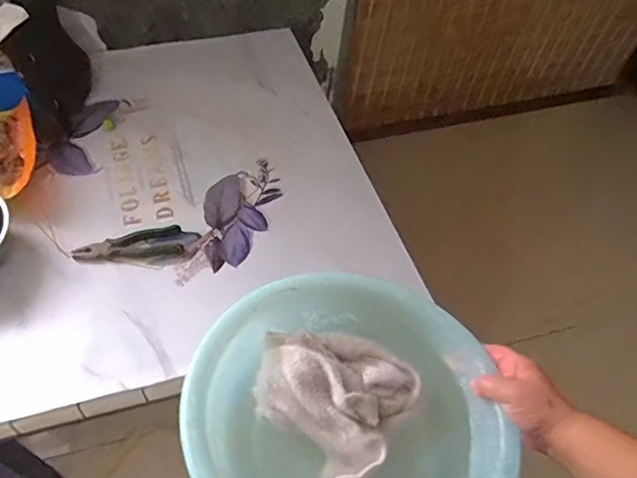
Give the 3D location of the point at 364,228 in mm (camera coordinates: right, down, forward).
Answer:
(86, -18, 1043)

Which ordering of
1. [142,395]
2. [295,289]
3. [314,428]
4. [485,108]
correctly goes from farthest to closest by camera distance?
[485,108]
[142,395]
[295,289]
[314,428]

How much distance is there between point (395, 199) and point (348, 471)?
4.243ft

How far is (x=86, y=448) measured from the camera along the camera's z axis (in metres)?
1.244

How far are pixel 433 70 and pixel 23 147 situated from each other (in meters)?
1.417

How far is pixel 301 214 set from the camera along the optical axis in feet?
3.447

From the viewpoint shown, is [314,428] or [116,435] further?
[116,435]

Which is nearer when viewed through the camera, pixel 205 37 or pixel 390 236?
pixel 390 236

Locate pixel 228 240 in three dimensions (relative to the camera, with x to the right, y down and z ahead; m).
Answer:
(-0.173, 0.003, 0.997)

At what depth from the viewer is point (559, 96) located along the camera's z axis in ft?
7.349

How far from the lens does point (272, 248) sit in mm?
1004

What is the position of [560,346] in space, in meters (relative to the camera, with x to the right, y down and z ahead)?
(0.924, 0.417, 2.108)

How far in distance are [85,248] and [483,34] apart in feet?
5.095

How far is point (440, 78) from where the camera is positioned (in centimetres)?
198.7

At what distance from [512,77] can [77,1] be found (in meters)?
1.548

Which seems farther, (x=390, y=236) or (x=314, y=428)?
(x=390, y=236)

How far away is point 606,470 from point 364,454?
0.210m

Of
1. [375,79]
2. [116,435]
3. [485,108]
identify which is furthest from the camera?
[485,108]

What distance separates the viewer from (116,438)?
1.297 meters

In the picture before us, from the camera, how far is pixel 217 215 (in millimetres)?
1032

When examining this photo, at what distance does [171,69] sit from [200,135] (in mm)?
252

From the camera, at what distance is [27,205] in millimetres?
987

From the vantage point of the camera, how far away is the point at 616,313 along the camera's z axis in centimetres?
198.0
